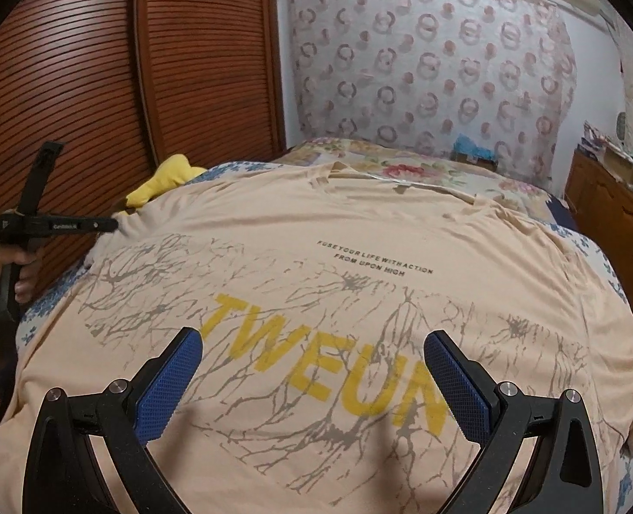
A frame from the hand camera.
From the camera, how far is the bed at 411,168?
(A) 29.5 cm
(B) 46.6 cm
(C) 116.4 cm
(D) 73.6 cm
C
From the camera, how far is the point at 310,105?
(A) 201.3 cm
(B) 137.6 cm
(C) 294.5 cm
A
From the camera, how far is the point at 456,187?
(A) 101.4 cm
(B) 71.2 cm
A
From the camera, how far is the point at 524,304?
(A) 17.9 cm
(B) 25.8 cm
A
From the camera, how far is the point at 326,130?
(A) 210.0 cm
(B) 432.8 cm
A
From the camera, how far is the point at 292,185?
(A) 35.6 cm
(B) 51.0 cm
A
